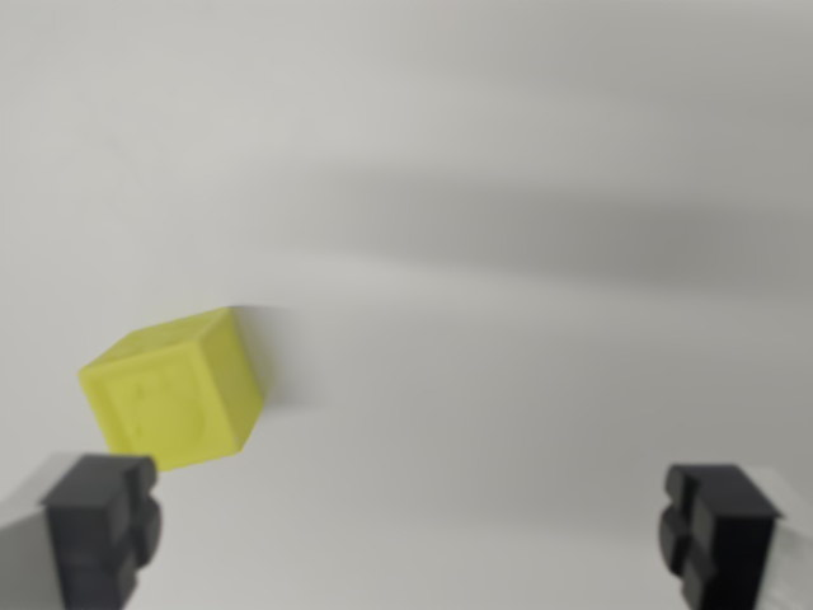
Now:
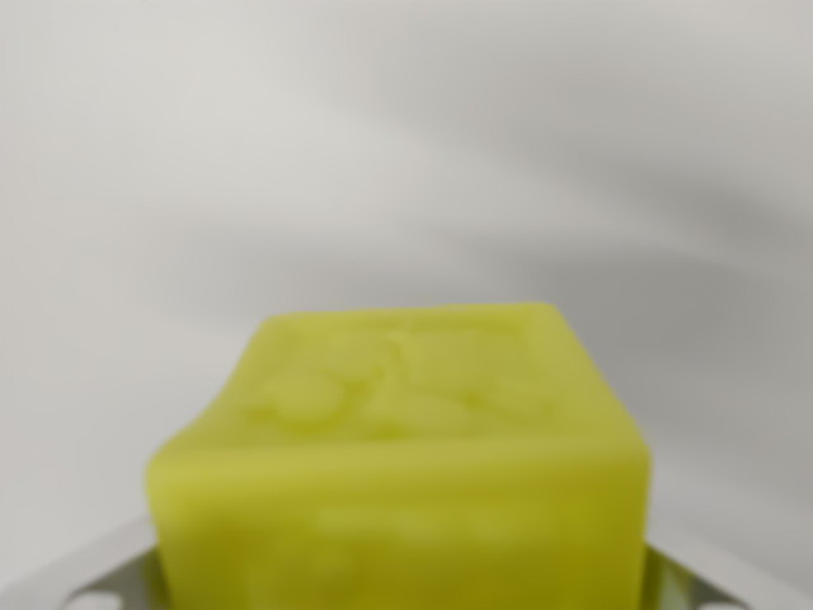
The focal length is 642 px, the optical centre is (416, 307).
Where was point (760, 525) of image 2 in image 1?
[503, 489]
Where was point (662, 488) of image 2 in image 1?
[422, 475]
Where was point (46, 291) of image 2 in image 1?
out of view
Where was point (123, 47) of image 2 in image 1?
out of view
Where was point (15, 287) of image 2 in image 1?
out of view
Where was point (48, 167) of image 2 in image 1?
out of view
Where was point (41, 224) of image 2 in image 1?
out of view
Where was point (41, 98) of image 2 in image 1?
out of view
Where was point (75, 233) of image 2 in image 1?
out of view
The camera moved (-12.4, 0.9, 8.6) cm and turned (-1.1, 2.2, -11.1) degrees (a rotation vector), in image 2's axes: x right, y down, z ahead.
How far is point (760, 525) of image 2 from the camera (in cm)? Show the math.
Same point in image 1: (503, 489)
Lens distortion: small
Corrected for the turn = (503, 489) rotated by (1.1, -2.2, 11.1) degrees = (443, 486)
Disparity in x = 443 - 760 = -317 px
Pixels from centre = 443 - 416 = 27 px
Depth = (focal length * move right - pixels from centre * move ahead) / disparity = (642 * (-12.4) - 27 * 8.6) / (-317) = (-7960.8 - 232.2) / (-317) = -8193 / (-317) = 25.8 cm
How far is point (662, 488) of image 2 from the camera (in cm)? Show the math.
Same point in image 1: (422, 475)
Lens distortion: small
Corrected for the turn = (422, 475) rotated by (1.1, -2.2, 11.1) degrees = (366, 458)
Disparity in x = 366 - 662 = -296 px
Pixels from centre = 366 - 416 = -50 px
Depth = (focal length * move right - pixels from centre * move ahead) / disparity = (642 * (-12.4) - (-50) * 8.6) / (-296) = (-7960.8 - (-430)) / (-296) = -7530.8 / (-296) = 25.4 cm
